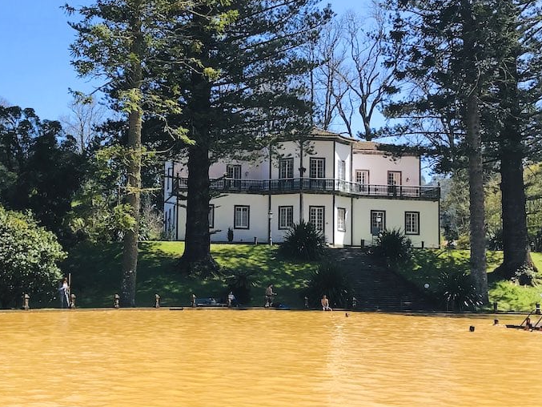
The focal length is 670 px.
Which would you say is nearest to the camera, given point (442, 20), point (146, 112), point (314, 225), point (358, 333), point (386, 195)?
point (358, 333)

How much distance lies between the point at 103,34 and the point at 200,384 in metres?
16.7

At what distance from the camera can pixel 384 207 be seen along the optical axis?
150 ft

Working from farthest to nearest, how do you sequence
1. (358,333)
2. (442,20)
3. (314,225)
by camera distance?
(314,225) → (442,20) → (358,333)

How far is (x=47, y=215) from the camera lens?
104 feet

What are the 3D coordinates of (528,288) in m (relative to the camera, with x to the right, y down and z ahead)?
(11.65, 3.93, 32.09)

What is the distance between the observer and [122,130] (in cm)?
2926

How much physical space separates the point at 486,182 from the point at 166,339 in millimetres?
41007

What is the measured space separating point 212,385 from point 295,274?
2349 centimetres

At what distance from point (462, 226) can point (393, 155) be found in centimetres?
2369

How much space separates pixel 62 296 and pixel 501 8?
21608 mm

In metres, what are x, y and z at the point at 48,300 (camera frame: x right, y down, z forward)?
(-9.39, 4.08, 27.21)

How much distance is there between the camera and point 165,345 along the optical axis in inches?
537

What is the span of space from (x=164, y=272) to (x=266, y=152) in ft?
48.0

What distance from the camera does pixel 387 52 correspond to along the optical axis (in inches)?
1287

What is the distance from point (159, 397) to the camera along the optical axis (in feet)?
26.1

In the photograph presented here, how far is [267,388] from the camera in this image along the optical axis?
895 centimetres

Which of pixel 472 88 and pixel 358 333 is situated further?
pixel 472 88

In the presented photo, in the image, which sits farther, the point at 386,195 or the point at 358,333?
the point at 386,195

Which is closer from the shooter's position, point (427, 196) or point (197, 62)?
point (197, 62)

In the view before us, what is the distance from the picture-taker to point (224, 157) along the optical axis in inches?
1235

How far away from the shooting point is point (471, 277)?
3009 cm

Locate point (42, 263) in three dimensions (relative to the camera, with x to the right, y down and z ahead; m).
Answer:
(-8.59, 2.27, 24.20)
